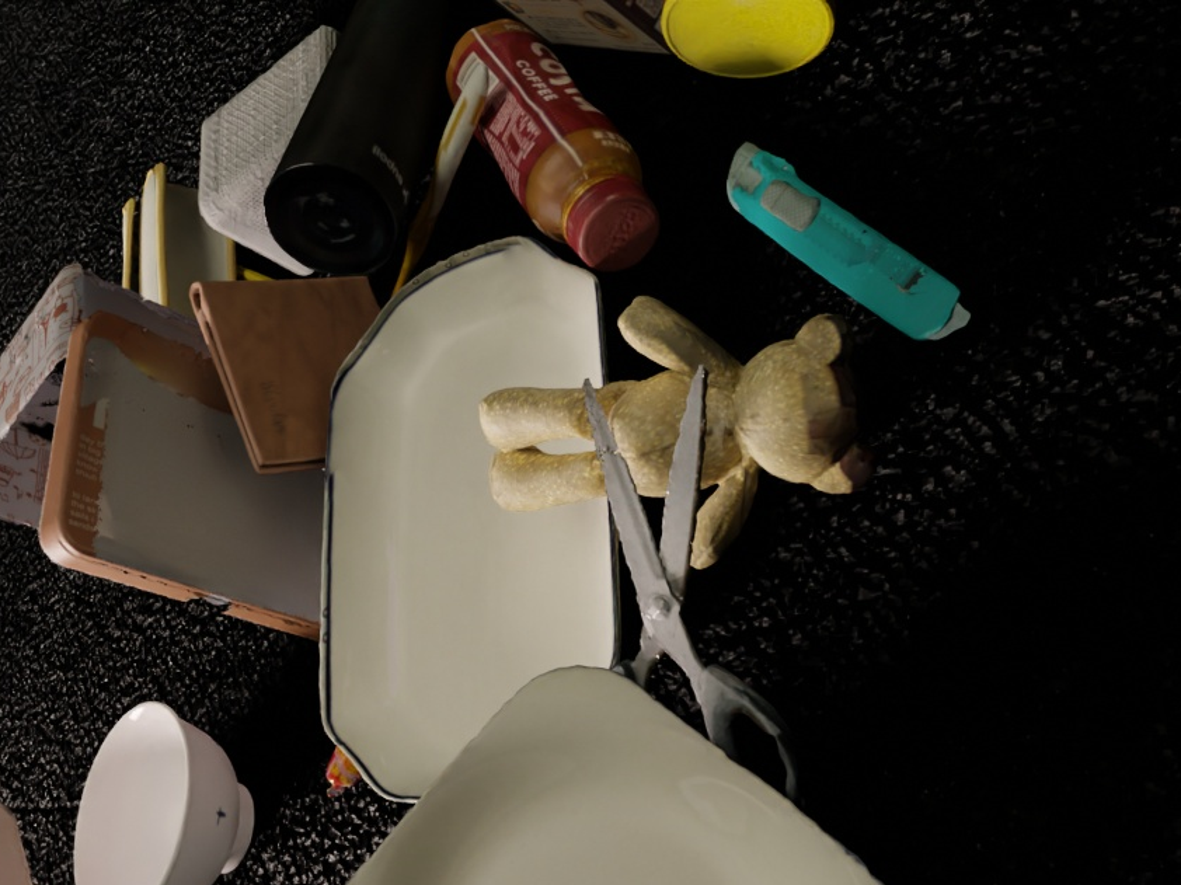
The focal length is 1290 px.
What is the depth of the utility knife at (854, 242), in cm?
50.8
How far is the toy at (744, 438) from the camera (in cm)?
49.4
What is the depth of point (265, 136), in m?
0.74
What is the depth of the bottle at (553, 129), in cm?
62.8
